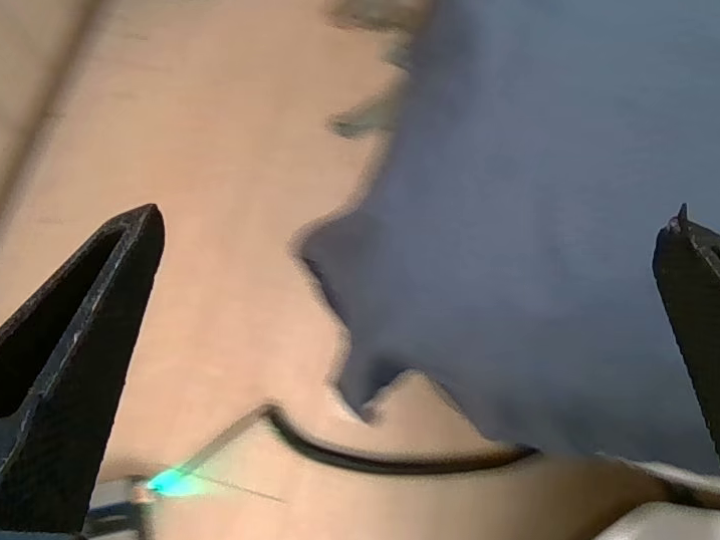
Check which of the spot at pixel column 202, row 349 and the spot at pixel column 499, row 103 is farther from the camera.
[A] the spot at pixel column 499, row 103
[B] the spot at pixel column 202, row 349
B
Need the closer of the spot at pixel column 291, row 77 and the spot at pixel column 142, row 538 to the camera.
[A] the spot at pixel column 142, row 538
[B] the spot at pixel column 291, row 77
A
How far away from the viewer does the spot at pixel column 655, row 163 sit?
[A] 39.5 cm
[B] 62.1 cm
A
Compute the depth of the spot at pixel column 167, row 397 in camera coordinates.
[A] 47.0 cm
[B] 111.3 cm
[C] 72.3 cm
B
